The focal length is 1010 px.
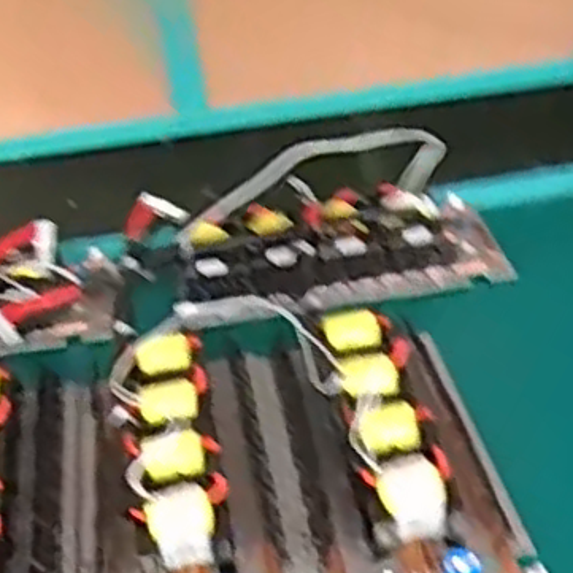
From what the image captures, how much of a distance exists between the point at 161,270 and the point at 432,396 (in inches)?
11.21

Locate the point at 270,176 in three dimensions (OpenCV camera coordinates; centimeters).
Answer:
(-1.4, -9.5, 89.7)

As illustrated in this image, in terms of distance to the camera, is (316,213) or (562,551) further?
(316,213)

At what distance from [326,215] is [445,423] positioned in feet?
0.900

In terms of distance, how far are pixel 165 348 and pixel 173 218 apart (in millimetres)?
164

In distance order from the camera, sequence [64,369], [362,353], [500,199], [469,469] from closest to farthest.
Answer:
1. [469,469]
2. [362,353]
3. [64,369]
4. [500,199]

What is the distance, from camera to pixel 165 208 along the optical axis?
87.8 centimetres

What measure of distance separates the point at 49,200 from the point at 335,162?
3.475 feet

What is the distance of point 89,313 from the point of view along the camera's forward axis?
0.846 metres

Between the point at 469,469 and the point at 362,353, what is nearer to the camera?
the point at 469,469

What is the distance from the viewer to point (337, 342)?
2.435 feet

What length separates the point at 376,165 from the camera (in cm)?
93.4

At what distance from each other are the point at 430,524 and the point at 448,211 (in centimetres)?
42.3

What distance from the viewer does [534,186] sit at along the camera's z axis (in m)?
0.989

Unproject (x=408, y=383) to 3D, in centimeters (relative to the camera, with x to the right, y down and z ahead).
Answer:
(8.4, 6.7, 69.4)

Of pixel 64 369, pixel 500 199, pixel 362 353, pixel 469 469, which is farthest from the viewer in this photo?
pixel 500 199

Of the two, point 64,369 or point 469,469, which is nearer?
point 469,469

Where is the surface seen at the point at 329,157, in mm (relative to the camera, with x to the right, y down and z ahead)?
(38, -114, 918)

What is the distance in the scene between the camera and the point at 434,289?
865 millimetres

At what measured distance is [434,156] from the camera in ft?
2.882

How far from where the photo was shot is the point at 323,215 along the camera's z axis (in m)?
0.879

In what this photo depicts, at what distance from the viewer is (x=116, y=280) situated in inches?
33.80

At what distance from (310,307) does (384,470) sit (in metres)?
0.180
